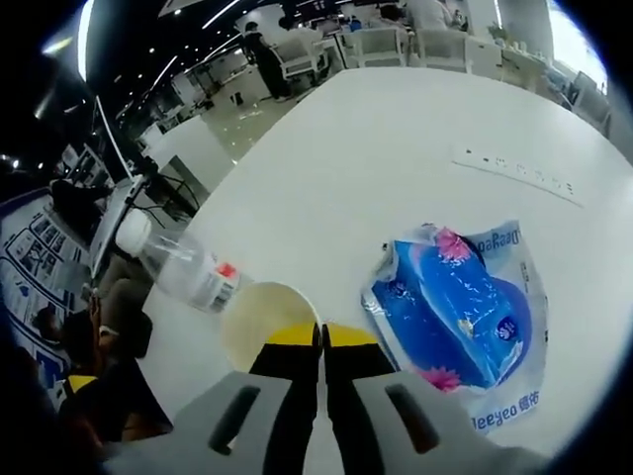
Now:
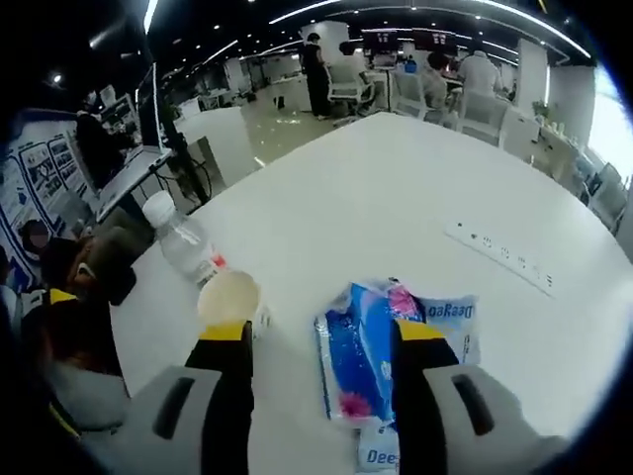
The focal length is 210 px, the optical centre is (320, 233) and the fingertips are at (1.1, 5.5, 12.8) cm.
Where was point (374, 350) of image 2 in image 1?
[445, 309]
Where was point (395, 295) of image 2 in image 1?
[442, 240]
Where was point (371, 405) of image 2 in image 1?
[459, 374]
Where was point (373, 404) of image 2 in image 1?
[462, 372]
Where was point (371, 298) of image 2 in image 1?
[419, 251]
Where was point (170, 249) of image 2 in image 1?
[164, 276]
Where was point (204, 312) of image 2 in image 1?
[234, 333]
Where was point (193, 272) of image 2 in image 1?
[199, 293]
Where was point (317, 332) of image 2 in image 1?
[369, 312]
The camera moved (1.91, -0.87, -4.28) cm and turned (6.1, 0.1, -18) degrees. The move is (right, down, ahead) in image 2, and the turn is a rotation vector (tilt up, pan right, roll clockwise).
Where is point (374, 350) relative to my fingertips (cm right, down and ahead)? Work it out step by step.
Match in image 1: (445, 309)
Lens distortion: too large to triangulate
Depth ~ 15.8 cm
Right of the camera ~ 4.8 cm
Down from the camera ~ 10.2 cm
From the fingertips = (right, down, depth) - fingertips = (4.8, 10.2, 15.8) - (1.1, 5.5, 12.8) = (3.7, 4.7, 3.0) cm
Between the fingers? no
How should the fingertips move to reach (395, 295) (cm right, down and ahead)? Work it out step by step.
Match in image 1: (442, 240)
Lens distortion: too large to triangulate
Depth ~ 20.1 cm
Right of the camera ~ 7.8 cm
Down from the camera ~ 6.4 cm
From the fingertips = (right, down, depth) - fingertips = (7.8, 6.4, 20.1) - (1.1, 5.5, 12.8) = (6.7, 0.9, 7.3) cm
Between the fingers? no
